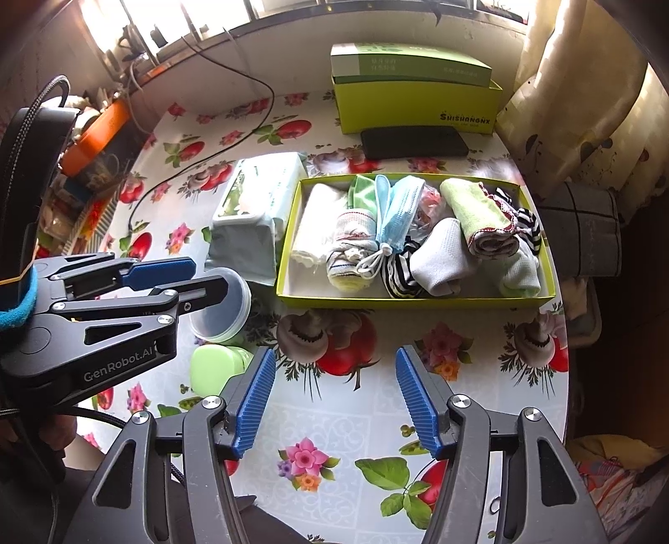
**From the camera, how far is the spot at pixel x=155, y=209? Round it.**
39 centimetres

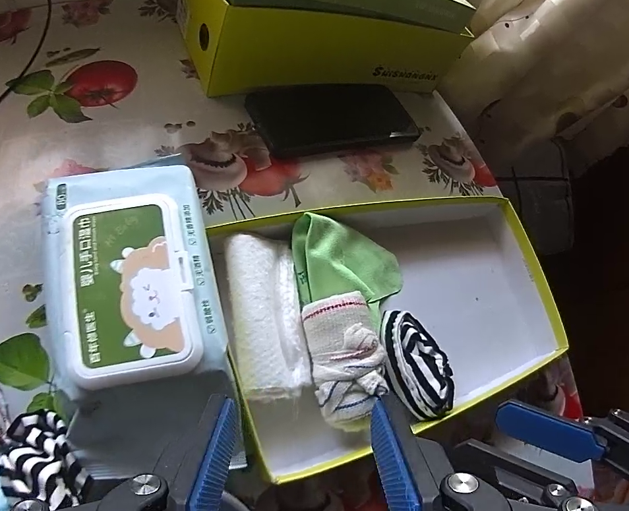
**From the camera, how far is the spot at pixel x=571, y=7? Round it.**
32 centimetres

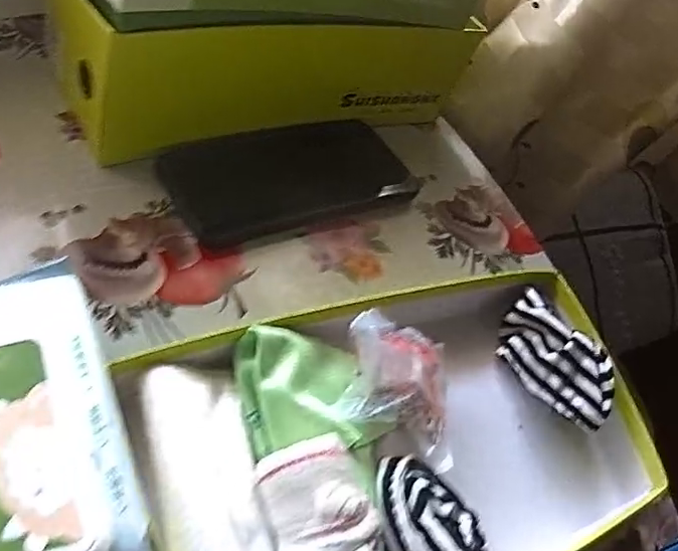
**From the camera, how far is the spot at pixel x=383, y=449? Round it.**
28 centimetres

